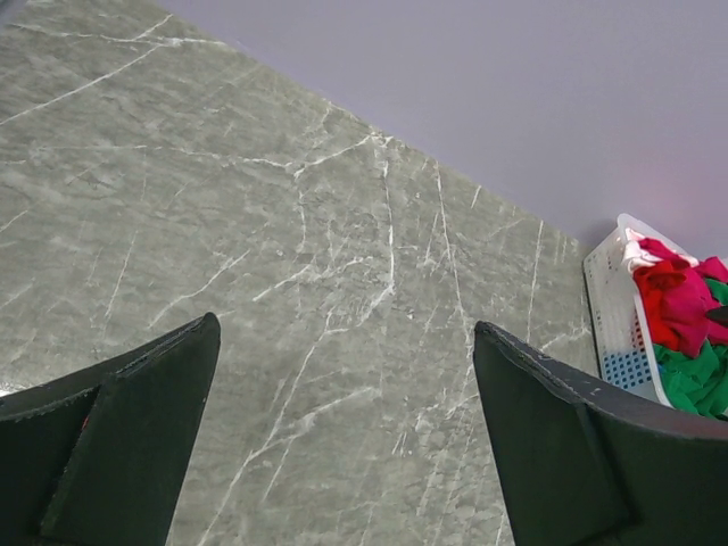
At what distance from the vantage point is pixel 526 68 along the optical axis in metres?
0.573

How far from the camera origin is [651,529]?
0.062 meters

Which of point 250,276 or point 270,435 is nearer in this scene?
point 270,435

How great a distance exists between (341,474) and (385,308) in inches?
7.61

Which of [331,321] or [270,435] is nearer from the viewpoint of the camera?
[270,435]

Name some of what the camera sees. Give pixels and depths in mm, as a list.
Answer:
- basket (620, 313): 683 mm

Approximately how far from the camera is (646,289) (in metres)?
0.650

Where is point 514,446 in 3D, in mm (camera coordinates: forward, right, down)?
(109, 38, 42)

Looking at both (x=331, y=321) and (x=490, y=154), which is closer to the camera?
(x=331, y=321)

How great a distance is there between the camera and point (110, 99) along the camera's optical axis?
0.462m

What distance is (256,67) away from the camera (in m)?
0.591

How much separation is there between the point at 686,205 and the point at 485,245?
368 millimetres

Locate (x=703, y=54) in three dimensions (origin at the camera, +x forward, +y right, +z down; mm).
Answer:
(534, 413, -269)

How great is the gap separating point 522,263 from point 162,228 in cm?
53.7

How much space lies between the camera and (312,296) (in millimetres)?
490

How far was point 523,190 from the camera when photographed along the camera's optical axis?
29.77 inches

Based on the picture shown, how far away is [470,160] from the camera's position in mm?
713

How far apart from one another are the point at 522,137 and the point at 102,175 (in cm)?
55.7
